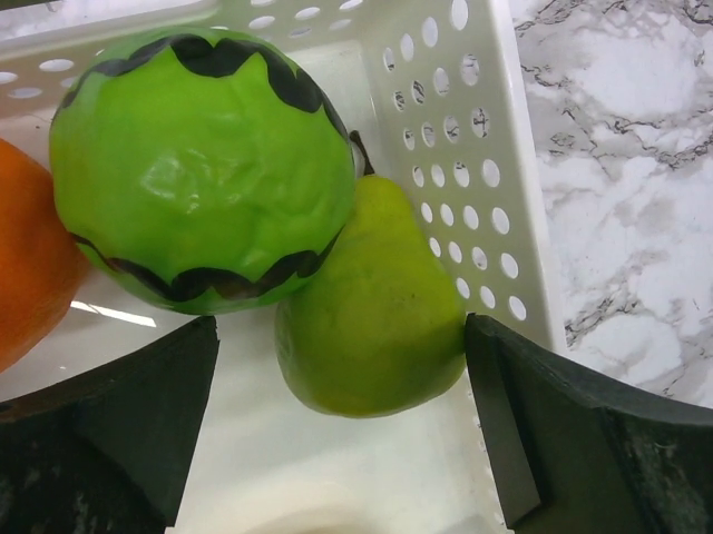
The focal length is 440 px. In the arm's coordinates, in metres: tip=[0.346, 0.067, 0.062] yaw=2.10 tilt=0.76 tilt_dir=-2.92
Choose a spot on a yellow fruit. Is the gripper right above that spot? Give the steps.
Yellow fruit: pixel (370, 336)
Where the gripper would land: (342, 327)
Error right in the picture ≈ 0.004 m
Error up in the picture ≈ 0.002 m
Picture right, in the arm's axes = (cos(yaw), sin(yaw)) = (cos(2.10), sin(2.10)) = (-0.505, 0.863)
Picture up, in the arm's axes = (-sin(yaw), cos(yaw)) = (-0.863, -0.505)
Move = error right * picture right + error up * picture up = 0.004 * (-0.505, 0.863) + 0.002 * (-0.863, -0.505) = (-0.004, 0.002) m
New position = tip + move = (0.346, 0.067) + (-0.004, 0.002) = (0.342, 0.069) m
Distance to move = sqrt((-0.004)^2 + 0.002^2) = 0.004 m
Lined up (within 0.02 m)? 0.004 < 0.02, so yes
